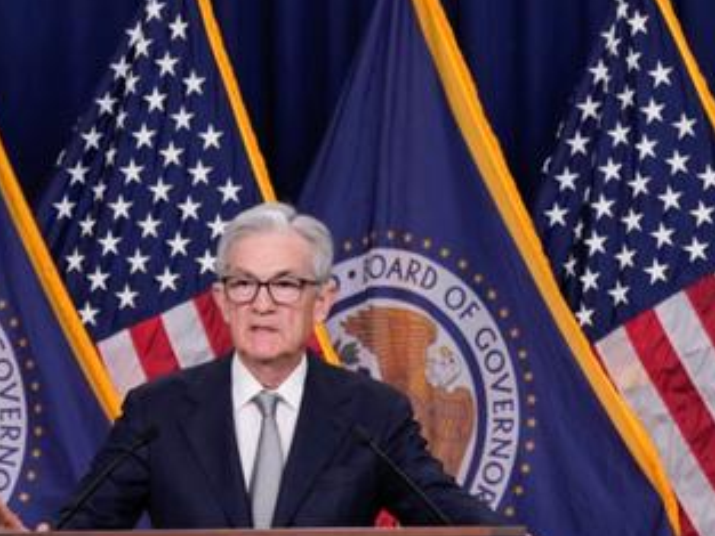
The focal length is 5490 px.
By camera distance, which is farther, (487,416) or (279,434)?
(487,416)

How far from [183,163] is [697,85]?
141cm

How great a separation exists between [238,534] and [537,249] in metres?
5.58

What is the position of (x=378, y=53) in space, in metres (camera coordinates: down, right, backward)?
(-0.57, 0.05, -14.62)

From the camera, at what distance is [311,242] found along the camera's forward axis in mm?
10257

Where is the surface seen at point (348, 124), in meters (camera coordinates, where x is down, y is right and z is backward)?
(-0.38, -0.02, -14.55)

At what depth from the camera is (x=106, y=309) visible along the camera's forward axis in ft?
46.9

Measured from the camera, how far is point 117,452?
384 inches

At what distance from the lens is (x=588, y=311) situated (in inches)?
570

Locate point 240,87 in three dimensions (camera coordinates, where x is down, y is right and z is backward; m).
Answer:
(-0.52, -0.33, -15.68)

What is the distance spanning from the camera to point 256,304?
399 inches

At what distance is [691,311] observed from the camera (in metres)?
14.4

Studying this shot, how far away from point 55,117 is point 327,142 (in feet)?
4.30

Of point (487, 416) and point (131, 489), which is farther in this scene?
point (487, 416)

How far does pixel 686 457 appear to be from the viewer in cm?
1427

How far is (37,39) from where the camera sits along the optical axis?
51.3 feet

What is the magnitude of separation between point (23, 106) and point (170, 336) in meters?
1.55

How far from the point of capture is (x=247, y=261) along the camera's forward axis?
10116mm

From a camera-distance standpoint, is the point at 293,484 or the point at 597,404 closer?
the point at 293,484

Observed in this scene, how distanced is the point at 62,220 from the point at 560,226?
4.39ft

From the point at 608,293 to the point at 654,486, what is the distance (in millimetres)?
733
